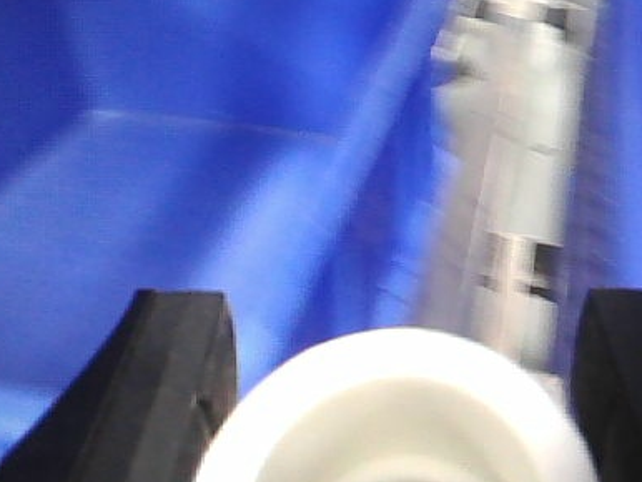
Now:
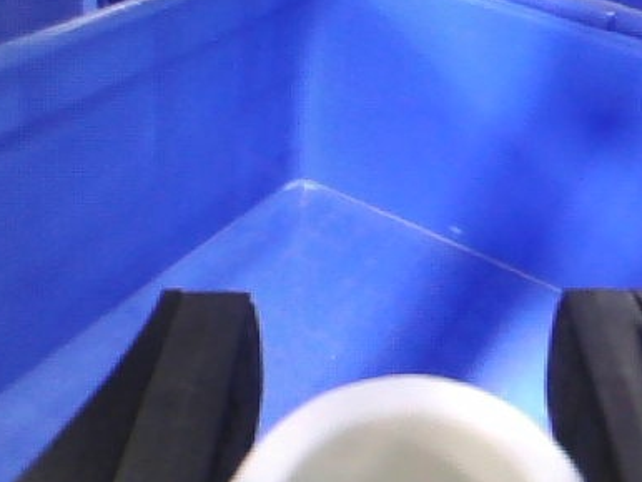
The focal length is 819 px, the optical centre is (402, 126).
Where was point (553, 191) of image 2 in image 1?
[273, 62]
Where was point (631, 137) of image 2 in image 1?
[308, 8]
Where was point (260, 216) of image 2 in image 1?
[69, 140]
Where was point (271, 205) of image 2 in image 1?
[77, 131]
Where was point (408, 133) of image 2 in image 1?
[164, 50]
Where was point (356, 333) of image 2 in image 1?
[154, 191]
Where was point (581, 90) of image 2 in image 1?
out of view
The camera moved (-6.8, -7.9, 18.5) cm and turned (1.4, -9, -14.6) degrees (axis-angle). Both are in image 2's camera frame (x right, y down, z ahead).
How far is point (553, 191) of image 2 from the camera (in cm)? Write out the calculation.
Match in image 1: (273, 62)
Lens distortion: small
Corrected for the turn = (273, 62) rotated by (-1.4, 9, 14.6) degrees = (419, 69)
Disparity in x = 419 - 553 = -134 px
Pixels from centre = 419 - 402 = 17 px
Depth = (focal length * move right - pixels from centre * move ahead) / disparity = (819 * (-6.8) - 17 * 18.5) / (-134) = (-5569.2 - 314.5) / (-134) = -5883.7 / (-134) = 43.9 cm
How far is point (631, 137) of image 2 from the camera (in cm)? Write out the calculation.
Match in image 1: (308, 8)
Lens distortion: small
Corrected for the turn = (308, 8) rotated by (-1.4, 9, 14.6) degrees = (466, 25)
Disparity in x = 466 - 631 = -165 px
Pixels from centre = 466 - 402 = 64 px
Depth = (focal length * move right - pixels from centre * move ahead) / disparity = (819 * (-6.8) - 64 * 18.5) / (-165) = (-5569.2 - 1184) / (-165) = -6753.2 / (-165) = 40.9 cm
